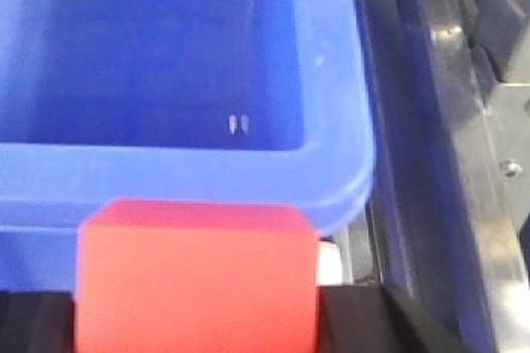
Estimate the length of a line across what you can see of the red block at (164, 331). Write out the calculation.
Actual size: about 3.2 cm
Endpoints: (74, 328), (316, 338)
Apparent size = sqrt((316 - 74)^2 + (338 - 328)^2) = 242 px
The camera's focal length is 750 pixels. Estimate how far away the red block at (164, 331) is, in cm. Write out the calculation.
Depth = focal length * actual size / apparent size = 750 * 3.2 / 242 = 9.9 cm
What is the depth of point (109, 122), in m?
0.393
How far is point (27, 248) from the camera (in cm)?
22.5
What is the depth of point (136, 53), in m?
0.420
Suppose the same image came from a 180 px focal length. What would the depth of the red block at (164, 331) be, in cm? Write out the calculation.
Depth = focal length * actual size / apparent size = 180 * 3.2 / 242 = 2.4 cm
